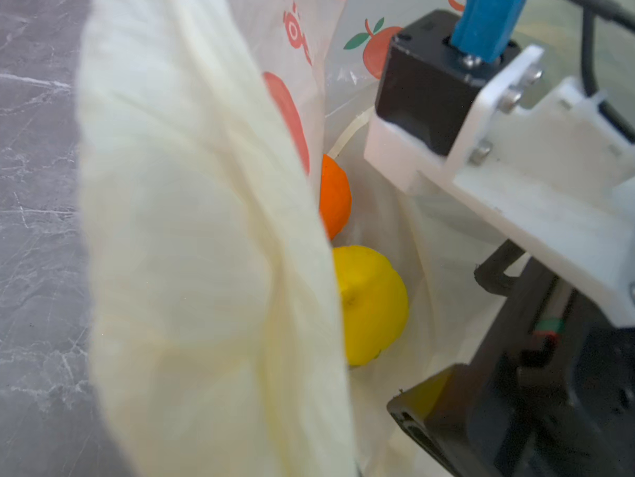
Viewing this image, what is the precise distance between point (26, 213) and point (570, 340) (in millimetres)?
392

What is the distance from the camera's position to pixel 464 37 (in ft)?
0.315

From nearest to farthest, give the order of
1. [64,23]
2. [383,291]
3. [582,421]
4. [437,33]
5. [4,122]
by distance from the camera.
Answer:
[582,421] < [437,33] < [383,291] < [4,122] < [64,23]

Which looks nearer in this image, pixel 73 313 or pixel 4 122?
pixel 73 313

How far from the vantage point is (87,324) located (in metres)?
0.278

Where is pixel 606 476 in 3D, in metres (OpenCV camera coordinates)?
(0.067, 0.051, 0.085)

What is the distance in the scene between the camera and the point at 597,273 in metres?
0.088

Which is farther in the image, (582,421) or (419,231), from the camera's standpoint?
(419,231)

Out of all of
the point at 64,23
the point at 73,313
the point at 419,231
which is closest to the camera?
the point at 419,231

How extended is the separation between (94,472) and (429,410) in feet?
0.827

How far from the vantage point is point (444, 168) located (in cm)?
10.4

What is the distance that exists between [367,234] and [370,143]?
5.87 inches

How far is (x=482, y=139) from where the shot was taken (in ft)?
0.337

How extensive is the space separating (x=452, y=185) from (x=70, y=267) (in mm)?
308

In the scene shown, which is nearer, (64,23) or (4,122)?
(4,122)

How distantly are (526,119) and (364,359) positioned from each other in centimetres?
14.9

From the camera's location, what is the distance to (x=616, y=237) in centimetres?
9.2

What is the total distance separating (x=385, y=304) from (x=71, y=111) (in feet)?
1.133

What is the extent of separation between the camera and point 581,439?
8.5 cm

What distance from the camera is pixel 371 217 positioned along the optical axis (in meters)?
0.268

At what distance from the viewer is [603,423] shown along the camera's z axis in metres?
0.082

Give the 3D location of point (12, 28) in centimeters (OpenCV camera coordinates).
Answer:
(-34.3, -22.2, 38.3)

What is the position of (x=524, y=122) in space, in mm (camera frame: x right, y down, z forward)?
(57, -30, 95)
